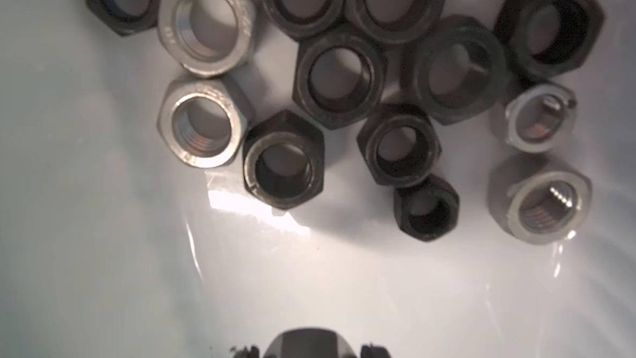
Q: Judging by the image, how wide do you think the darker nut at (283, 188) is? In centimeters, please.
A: 2.3 cm.
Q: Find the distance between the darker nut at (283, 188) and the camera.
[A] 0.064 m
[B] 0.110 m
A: [B] 0.110 m
